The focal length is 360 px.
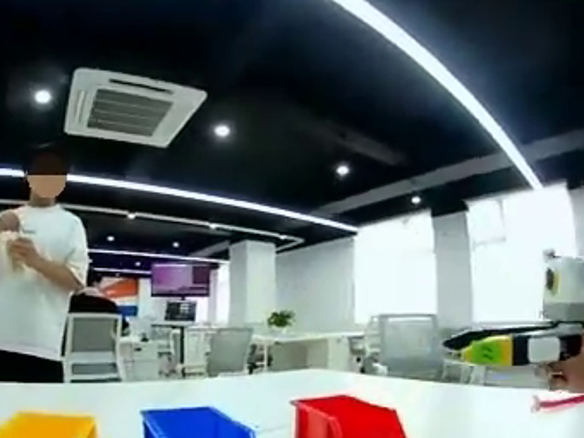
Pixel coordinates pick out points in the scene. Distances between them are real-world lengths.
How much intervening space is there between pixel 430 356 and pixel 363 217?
11.845 ft

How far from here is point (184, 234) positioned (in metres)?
5.401

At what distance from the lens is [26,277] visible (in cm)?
107.0

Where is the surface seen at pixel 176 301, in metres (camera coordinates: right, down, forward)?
(-1.162, 0.820, 3.448)

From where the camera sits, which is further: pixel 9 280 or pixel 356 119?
pixel 356 119

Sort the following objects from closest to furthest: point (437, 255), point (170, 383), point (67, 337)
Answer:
point (170, 383), point (67, 337), point (437, 255)

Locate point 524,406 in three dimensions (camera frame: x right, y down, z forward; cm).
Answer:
(56.6, 38.6, 63.1)

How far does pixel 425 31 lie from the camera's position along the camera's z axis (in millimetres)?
2213

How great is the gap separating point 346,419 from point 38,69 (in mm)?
2903

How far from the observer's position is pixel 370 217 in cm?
560.7

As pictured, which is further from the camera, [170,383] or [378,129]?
[378,129]

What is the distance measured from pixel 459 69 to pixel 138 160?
10.851 ft

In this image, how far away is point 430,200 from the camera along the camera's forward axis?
16.313 feet

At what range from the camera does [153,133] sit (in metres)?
2.756

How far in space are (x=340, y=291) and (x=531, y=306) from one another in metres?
2.891

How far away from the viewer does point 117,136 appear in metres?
2.718

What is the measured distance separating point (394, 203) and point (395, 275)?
1.046 m

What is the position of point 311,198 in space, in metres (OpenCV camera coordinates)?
(0.290, -0.300, 5.264)

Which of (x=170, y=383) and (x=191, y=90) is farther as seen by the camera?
(x=191, y=90)

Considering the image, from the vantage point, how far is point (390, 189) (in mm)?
4869

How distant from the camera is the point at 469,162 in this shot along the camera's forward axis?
408.2cm

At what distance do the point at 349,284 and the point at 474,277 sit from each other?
6.327 ft

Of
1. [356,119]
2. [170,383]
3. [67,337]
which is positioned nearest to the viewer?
[170,383]
